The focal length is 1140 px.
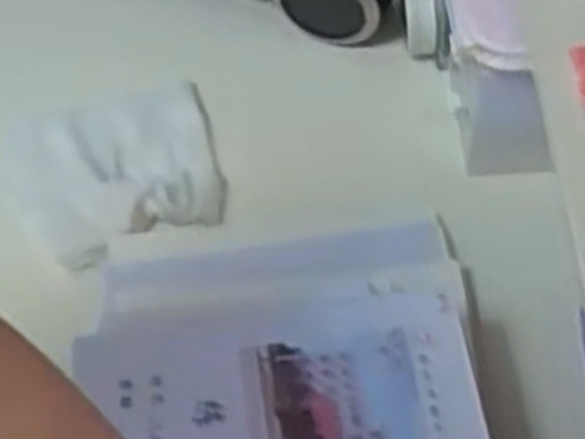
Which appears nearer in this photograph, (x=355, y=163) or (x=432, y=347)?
(x=432, y=347)

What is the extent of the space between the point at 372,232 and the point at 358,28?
14.7 cm

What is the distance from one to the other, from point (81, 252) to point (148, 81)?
139 mm

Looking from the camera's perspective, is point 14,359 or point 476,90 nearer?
point 14,359

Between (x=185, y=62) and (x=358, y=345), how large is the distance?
286 mm

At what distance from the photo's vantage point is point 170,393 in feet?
1.779

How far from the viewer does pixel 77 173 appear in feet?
2.304

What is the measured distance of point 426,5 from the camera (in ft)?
2.349

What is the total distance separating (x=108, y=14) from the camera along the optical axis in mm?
795

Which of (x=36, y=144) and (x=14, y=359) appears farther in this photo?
(x=36, y=144)

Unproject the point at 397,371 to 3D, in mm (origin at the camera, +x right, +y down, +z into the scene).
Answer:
(51, 74, 550)

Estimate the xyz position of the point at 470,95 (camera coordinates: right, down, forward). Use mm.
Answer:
(109, -76, 691)

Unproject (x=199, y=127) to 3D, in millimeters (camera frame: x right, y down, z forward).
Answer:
(-57, -57, 713)

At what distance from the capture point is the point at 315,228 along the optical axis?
0.679 metres

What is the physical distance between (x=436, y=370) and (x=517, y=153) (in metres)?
0.197

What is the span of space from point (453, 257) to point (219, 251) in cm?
13.6

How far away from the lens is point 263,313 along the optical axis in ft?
1.901

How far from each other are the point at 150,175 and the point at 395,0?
0.198m

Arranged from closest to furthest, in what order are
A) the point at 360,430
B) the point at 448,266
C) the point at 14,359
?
the point at 14,359
the point at 360,430
the point at 448,266

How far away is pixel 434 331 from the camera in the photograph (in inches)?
22.10

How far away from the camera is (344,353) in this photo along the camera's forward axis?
0.555 metres

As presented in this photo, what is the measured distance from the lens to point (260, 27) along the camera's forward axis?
30.25 inches

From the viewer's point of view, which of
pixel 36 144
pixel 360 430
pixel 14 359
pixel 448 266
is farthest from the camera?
pixel 36 144
